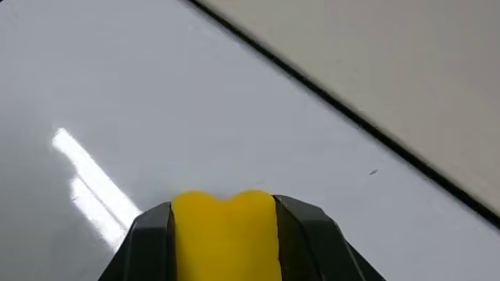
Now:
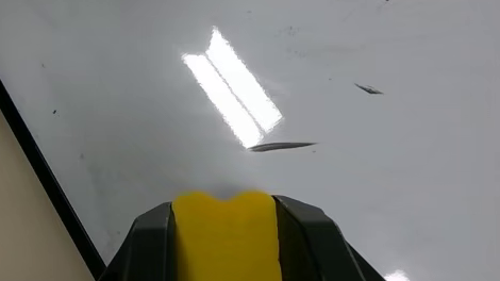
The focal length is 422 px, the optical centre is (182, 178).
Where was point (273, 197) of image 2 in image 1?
on the gripper
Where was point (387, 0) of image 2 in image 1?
hidden
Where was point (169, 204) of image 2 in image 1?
on the gripper
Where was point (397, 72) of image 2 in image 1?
out of view
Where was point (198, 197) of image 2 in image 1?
moved
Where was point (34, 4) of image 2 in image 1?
out of view
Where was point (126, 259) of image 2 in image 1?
on the gripper
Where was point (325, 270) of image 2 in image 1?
on the gripper
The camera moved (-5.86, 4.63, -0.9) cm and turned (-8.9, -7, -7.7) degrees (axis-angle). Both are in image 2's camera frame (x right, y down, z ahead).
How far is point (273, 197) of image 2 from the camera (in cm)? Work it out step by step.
Match in image 1: it moves with the camera, so can't triangulate
Estimated depth ≈ 9.7 cm
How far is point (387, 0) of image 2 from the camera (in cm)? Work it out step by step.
Match in image 1: hidden, so can't triangulate
Estimated depth ≈ 12.4 cm
